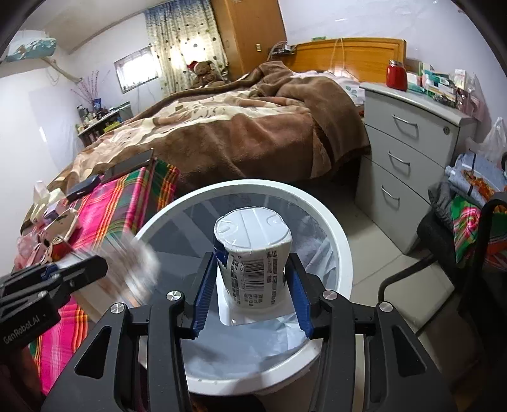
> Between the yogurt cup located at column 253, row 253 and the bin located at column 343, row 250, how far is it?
9.7 cm
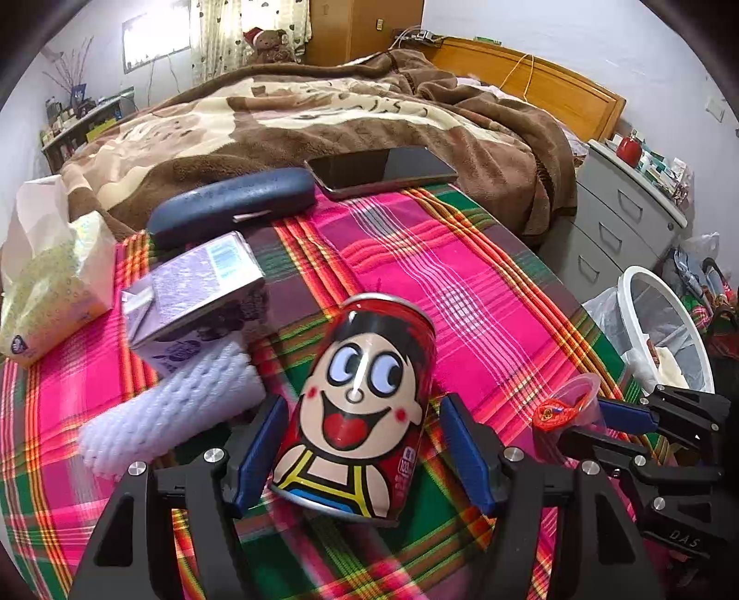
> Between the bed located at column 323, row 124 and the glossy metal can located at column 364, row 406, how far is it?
52.5 cm
